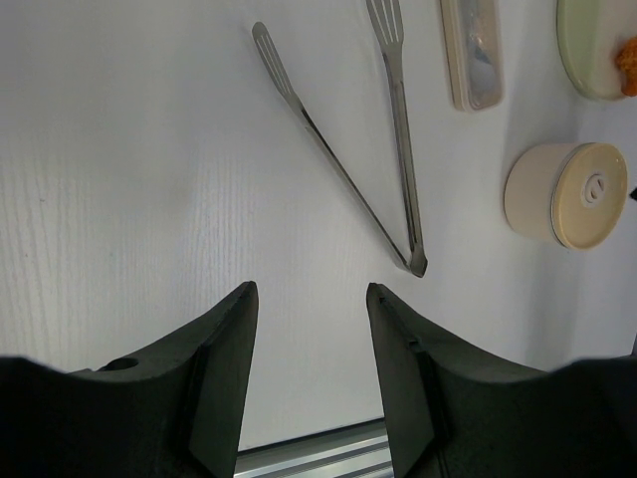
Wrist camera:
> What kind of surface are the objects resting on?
A white wood-grain tabletop
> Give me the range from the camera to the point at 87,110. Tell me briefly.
Measured from the camera, the point at 87,110 is 260 millimeters away.
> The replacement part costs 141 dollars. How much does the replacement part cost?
The replacement part costs 141 dollars.
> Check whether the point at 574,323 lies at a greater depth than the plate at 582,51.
yes
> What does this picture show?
A black gripper is above a white surface holding metal tongs, a round lidded container, a long narrow case and part of a green-rimmed plate with something orange on it.
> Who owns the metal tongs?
Can't tell from the photo
